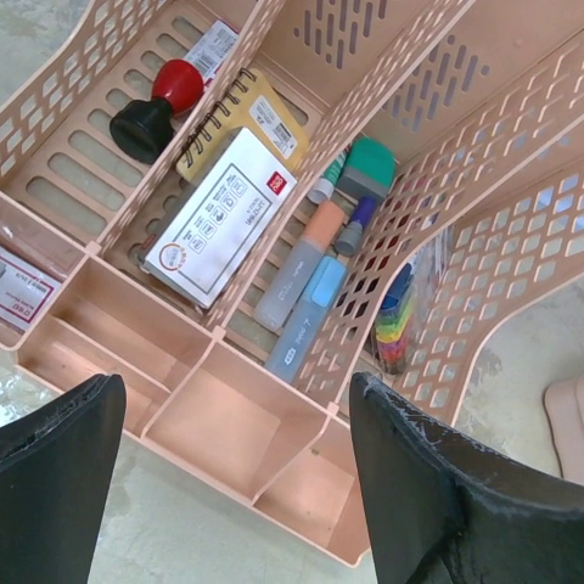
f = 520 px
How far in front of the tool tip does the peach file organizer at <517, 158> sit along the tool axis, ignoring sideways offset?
around 16.4 cm
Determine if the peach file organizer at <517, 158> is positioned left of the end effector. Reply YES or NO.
NO
